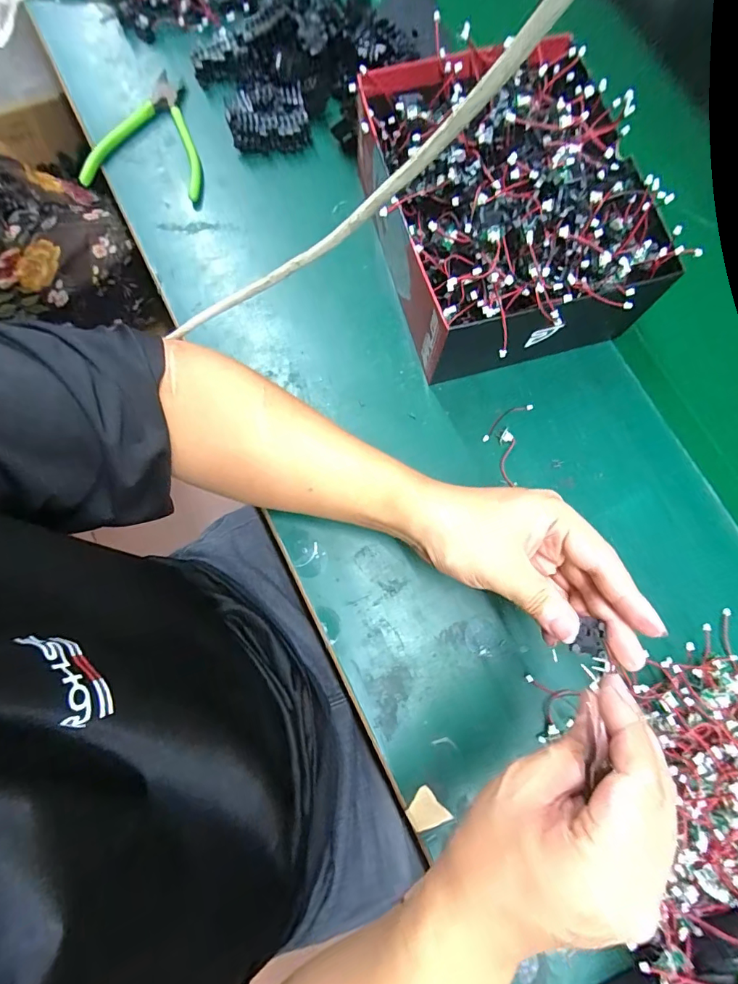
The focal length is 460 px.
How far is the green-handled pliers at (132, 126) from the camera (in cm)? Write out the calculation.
Opposite edges: (80, 183), (183, 86)
True size parallel to the image plane ~ 13.9 cm
Size in pixels = sqrt((183 - 80)**2 + (183 - 86)**2) = 141 px
Depth = focal length * true size / size in pixels = 460 * 13.9 / 141 = 45.3 cm
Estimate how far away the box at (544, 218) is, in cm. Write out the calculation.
Opposite edges: (463, 51), (563, 352)
True size parallel to the image plane ~ 25.9 cm
Size in pixels = sqrt((563 - 463)**2 + (352 - 51)**2) = 317 px
Depth = focal length * true size / size in pixels = 460 * 25.9 / 317 = 37.6 cm
